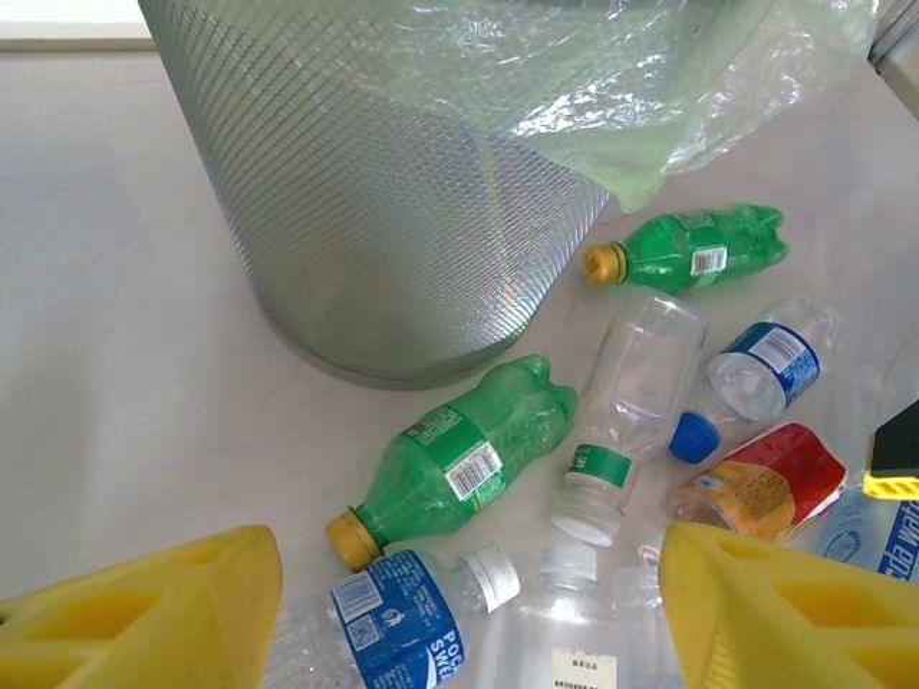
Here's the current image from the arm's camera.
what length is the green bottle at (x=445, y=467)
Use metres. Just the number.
0.152
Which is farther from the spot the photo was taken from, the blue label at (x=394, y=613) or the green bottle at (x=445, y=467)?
green bottle
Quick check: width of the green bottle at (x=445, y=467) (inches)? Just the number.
2.3
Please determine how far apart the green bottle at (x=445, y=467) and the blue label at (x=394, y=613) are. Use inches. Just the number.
2.9
